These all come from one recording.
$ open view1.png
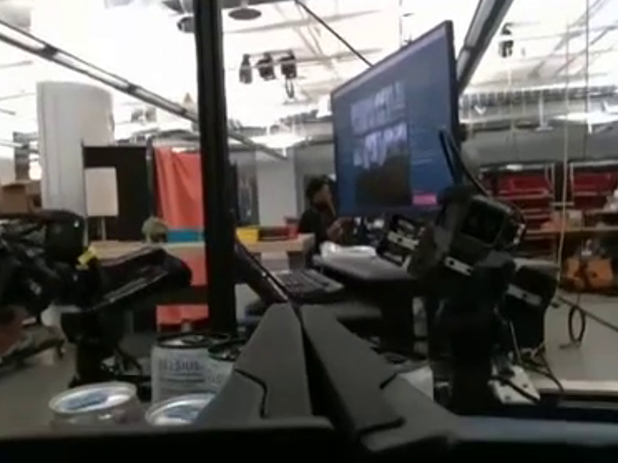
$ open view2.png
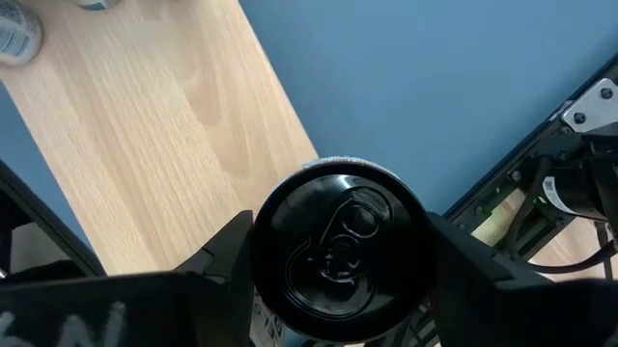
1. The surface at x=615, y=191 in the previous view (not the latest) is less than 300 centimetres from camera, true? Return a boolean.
false
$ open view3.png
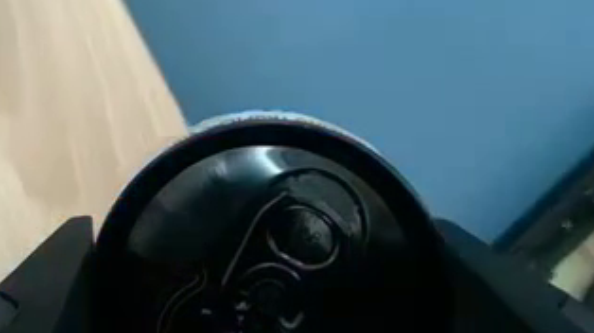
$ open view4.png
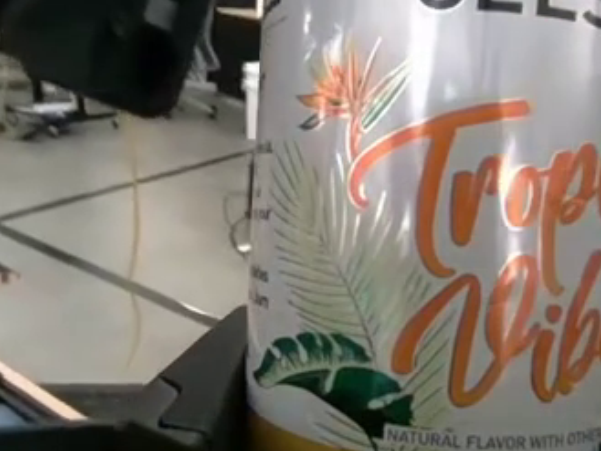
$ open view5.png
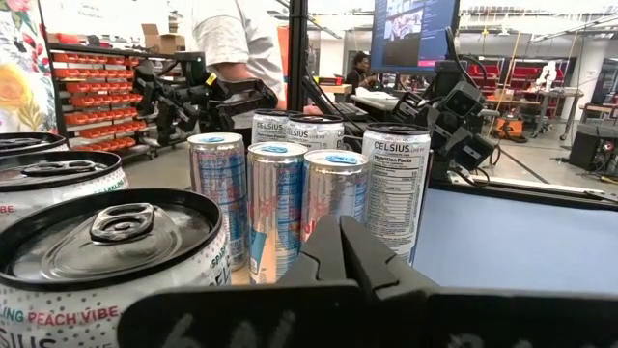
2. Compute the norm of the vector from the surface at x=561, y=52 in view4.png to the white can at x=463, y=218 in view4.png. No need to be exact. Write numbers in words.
two centimetres
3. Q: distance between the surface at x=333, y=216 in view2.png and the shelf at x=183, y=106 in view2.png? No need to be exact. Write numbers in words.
nineteen centimetres
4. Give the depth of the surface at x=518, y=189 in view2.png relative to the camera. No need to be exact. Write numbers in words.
twenty-six centimetres
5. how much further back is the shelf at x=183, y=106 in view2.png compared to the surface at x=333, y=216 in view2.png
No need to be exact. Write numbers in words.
fifteen centimetres
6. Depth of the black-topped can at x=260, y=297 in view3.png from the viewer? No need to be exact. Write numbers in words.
nine centimetres
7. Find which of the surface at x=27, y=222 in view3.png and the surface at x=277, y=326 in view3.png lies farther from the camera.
the surface at x=27, y=222 in view3.png
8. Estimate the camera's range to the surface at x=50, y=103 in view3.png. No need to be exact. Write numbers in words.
twenty-three centimetres
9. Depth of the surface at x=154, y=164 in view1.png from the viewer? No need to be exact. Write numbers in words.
three hundred seventy-six centimetres
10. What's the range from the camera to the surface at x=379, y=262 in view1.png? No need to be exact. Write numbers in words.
one hundred sixty-four centimetres
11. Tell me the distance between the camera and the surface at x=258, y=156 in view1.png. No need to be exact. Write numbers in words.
five hundred fifty-seven centimetres
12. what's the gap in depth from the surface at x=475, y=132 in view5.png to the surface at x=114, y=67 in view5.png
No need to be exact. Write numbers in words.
two hundred forty-three centimetres
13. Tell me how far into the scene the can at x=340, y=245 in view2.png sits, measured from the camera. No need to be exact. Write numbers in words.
nine centimetres
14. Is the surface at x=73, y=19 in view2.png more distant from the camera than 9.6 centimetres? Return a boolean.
true
